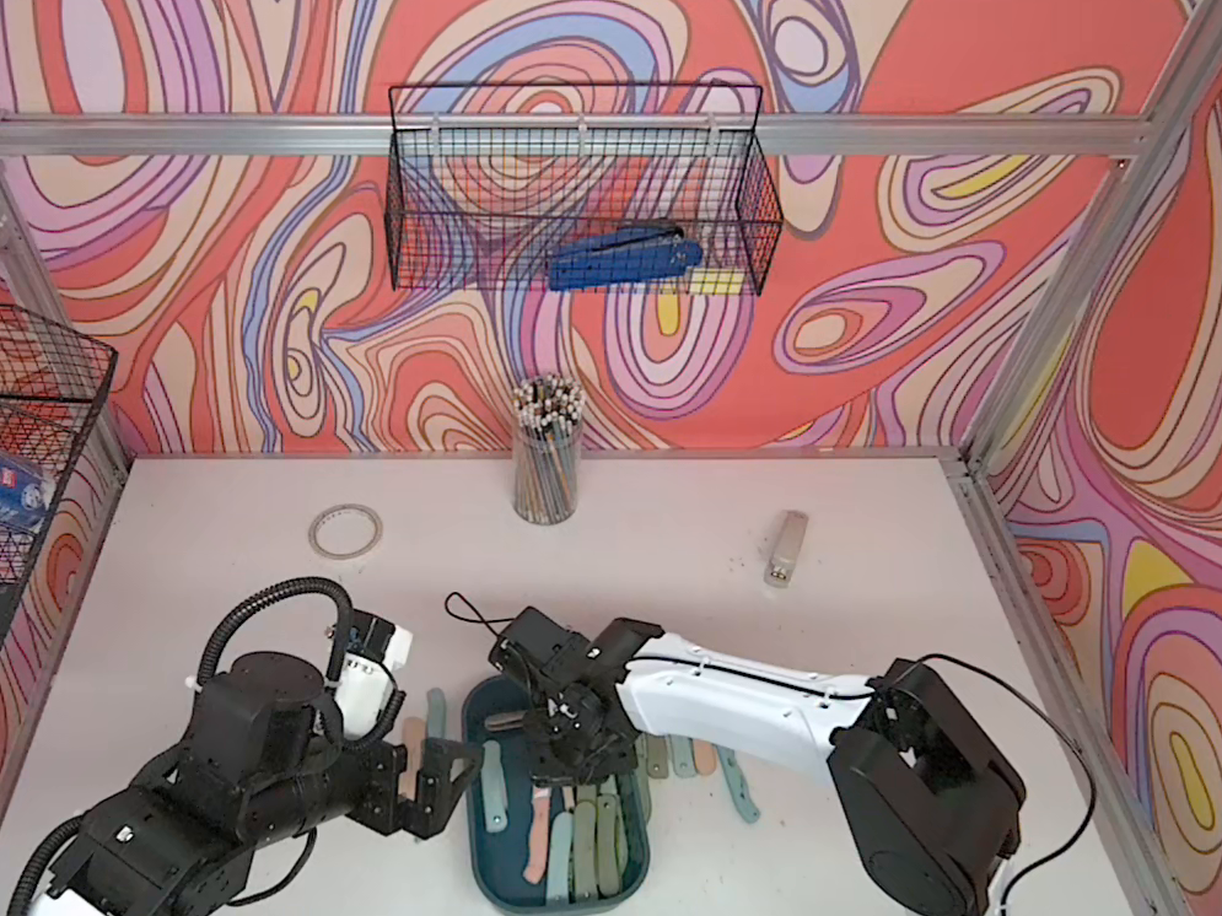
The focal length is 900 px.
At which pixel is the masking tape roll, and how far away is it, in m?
(345, 532), 1.151 m
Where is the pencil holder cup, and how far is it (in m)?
(547, 411), 1.018 m
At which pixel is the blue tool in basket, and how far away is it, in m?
(666, 251), 0.879 m
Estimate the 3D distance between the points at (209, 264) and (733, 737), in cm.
80.8
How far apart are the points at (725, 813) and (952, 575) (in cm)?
45.2
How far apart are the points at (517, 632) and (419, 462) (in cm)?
57.4
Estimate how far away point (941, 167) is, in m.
0.972
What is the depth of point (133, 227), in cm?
100.6
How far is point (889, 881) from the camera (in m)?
0.536
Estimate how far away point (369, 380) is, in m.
1.176
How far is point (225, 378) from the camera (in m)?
1.170
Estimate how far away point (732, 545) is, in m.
1.152
